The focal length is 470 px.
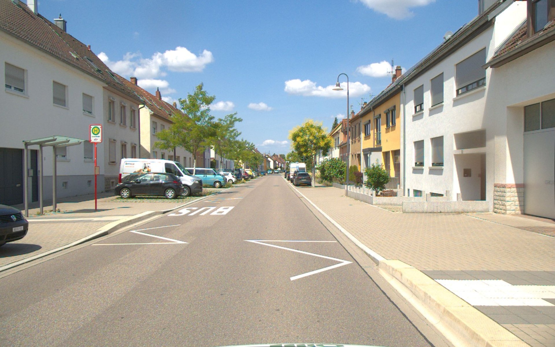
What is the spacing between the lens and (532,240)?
974 cm

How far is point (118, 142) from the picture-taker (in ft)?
118

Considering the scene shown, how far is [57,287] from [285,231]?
21.8 feet

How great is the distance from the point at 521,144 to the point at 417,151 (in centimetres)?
1118

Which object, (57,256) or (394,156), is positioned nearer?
(57,256)

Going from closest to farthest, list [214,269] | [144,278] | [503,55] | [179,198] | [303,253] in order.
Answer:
1. [144,278]
2. [214,269]
3. [303,253]
4. [503,55]
5. [179,198]

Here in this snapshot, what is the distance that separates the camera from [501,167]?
52.4 ft

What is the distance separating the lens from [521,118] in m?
15.5

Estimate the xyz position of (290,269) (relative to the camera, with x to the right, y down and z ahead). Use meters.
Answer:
(0.14, 1.52, 7.58)

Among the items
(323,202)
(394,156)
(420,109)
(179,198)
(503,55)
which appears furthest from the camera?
(394,156)

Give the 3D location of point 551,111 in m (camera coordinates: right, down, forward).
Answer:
(8.04, -1.67, 13.89)

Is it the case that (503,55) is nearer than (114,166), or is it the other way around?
(503,55)

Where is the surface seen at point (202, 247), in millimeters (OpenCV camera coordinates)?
(-1647, 1527, 9684)

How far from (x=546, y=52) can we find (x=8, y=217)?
13921 mm

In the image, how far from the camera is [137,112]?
41045 mm

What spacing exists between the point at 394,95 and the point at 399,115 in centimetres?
172

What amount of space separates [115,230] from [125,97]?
26.3 meters

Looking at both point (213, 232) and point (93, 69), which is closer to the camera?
point (213, 232)

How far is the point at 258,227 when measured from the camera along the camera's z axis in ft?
43.3

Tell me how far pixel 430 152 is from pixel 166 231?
625 inches

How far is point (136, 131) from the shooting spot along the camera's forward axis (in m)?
40.5

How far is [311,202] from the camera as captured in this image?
24.0m

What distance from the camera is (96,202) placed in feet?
81.7
